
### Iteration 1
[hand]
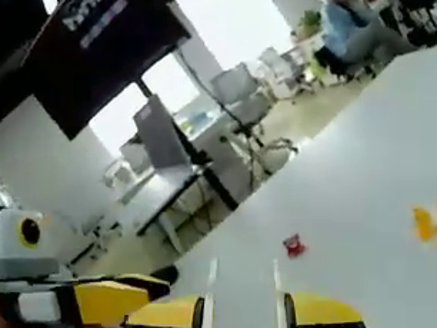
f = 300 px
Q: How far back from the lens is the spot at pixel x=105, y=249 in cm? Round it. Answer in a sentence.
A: The range from the camera to the spot at pixel x=105, y=249 is 393 cm.
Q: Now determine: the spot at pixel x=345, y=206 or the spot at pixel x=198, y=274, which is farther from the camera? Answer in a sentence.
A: Of the spot at pixel x=345, y=206 and the spot at pixel x=198, y=274, the more remote from the camera is the spot at pixel x=198, y=274.
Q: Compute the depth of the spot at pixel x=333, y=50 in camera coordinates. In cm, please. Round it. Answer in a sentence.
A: From the look of it, the spot at pixel x=333, y=50 is 230 cm from the camera.

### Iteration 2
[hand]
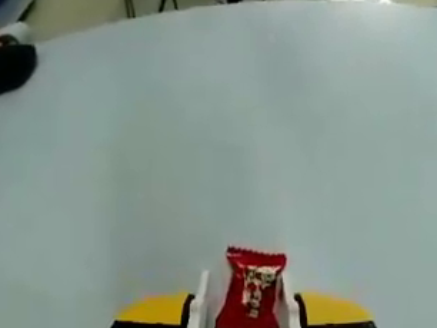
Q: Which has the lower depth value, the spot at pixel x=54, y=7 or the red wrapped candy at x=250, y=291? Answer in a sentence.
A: Weighing the spot at pixel x=54, y=7 against the red wrapped candy at x=250, y=291 for camera distance, the nearer is the red wrapped candy at x=250, y=291.
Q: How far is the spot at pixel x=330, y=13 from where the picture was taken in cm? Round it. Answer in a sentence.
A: The camera sees the spot at pixel x=330, y=13 at a depth of 29 cm.
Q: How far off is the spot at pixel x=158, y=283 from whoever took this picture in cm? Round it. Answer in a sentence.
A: The estimated depth of the spot at pixel x=158, y=283 from the camera is 15 cm.
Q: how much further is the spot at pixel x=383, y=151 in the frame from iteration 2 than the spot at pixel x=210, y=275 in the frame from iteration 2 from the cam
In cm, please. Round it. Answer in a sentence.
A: The spot at pixel x=383, y=151 in the frame from iteration 2 is more remote from the camera than the spot at pixel x=210, y=275 in the frame from iteration 2 by 4 cm.
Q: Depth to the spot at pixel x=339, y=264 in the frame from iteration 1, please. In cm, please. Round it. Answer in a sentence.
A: Along the camera's viewing axis, the spot at pixel x=339, y=264 in the frame from iteration 1 is 39 cm out.

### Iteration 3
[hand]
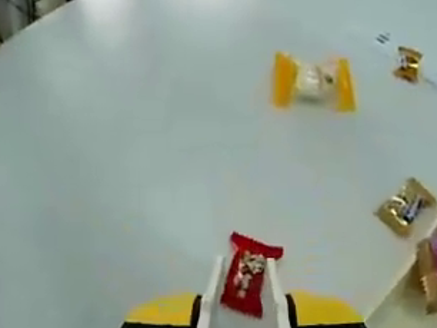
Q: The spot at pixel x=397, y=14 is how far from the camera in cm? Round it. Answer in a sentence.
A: Seen from the camera, the spot at pixel x=397, y=14 lies at a depth of 32 cm.
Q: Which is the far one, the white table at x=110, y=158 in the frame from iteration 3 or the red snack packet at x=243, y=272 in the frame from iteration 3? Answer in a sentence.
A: In terms of distance to the camera, between the white table at x=110, y=158 in the frame from iteration 3 and the red snack packet at x=243, y=272 in the frame from iteration 3 the larger belongs to the white table.
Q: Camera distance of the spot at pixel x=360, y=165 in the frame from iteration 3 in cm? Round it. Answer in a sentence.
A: Along the camera's viewing axis, the spot at pixel x=360, y=165 in the frame from iteration 3 is 20 cm out.
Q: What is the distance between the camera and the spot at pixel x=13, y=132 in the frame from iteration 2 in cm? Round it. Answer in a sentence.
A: The camera sees the spot at pixel x=13, y=132 in the frame from iteration 2 at a depth of 22 cm.
